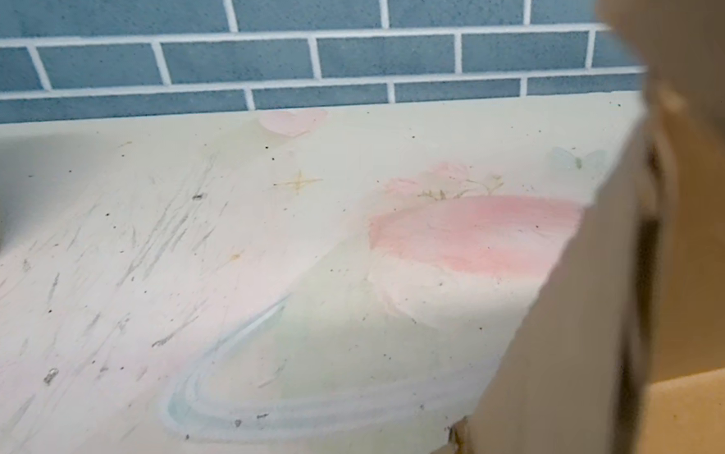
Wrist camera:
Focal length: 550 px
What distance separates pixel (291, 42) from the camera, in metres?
approx. 0.506 m

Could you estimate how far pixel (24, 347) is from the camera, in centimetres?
approx. 31.3 cm

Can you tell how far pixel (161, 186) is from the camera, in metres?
approx. 0.416 m

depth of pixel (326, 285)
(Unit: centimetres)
approx. 31.5 cm

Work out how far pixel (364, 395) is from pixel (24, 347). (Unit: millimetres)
approx. 165 mm

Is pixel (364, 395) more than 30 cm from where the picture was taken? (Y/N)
N

